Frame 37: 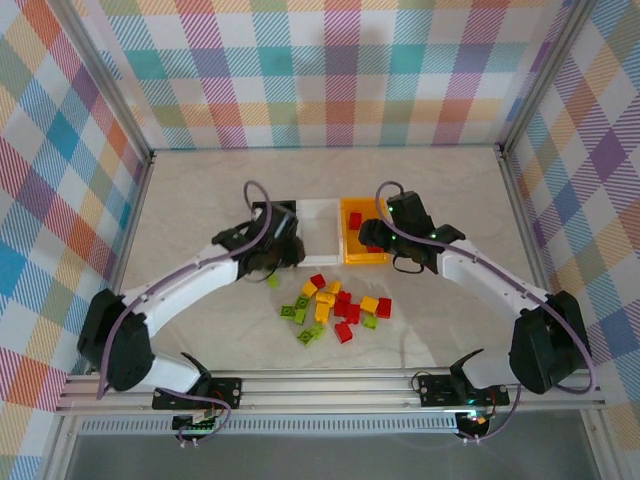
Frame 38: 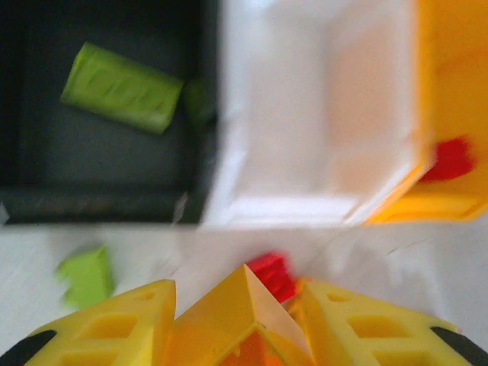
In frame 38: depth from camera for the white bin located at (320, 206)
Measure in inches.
8

